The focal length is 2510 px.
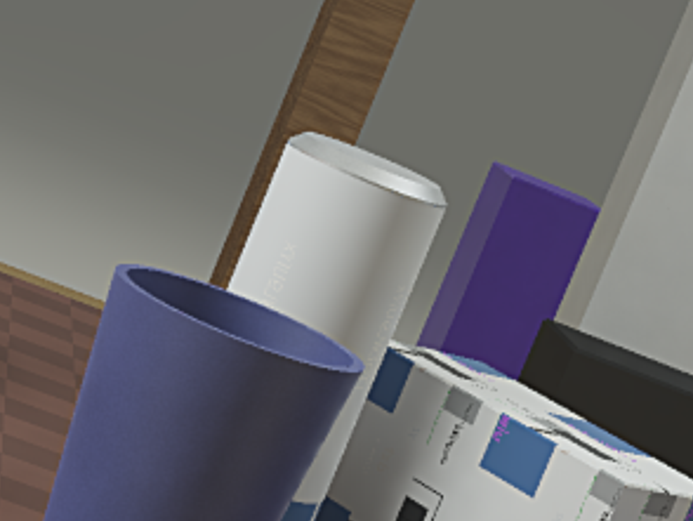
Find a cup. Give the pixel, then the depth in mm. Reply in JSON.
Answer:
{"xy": [173, 477], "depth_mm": 613}

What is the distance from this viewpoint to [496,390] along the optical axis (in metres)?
0.821

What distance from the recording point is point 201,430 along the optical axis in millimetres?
610

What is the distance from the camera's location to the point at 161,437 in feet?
2.007

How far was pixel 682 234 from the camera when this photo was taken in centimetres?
296.4

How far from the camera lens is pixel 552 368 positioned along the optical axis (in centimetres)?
254.9

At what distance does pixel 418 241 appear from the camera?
76.7cm

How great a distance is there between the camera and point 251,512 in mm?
623
